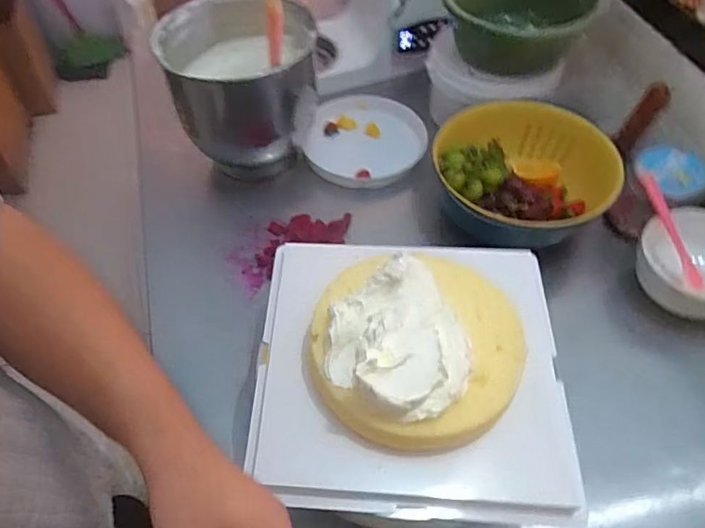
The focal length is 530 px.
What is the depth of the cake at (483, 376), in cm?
46.6
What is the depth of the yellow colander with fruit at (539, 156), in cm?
74.5
